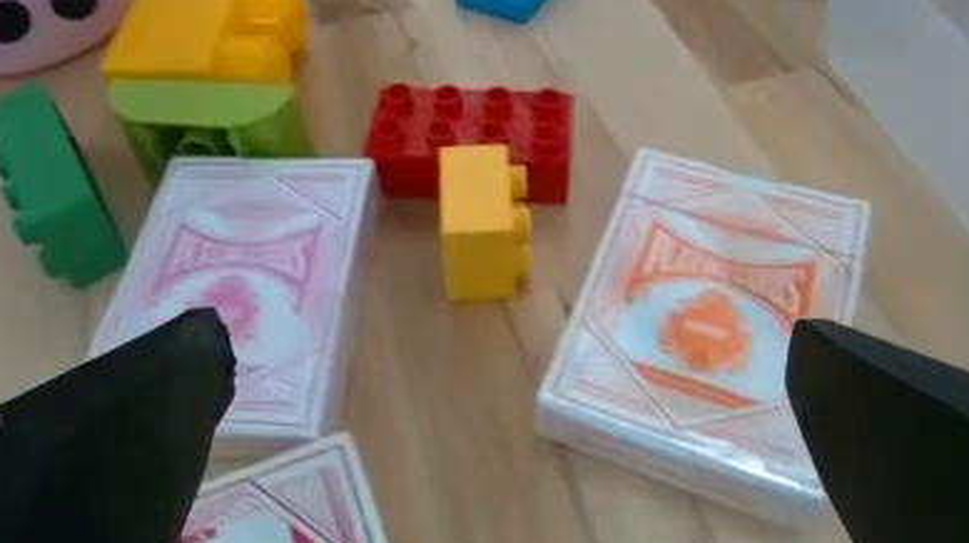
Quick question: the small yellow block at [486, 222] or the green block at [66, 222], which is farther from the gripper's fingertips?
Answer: green block
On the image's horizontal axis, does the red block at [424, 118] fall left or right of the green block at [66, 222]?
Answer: right
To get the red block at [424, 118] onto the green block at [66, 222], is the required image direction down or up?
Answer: down
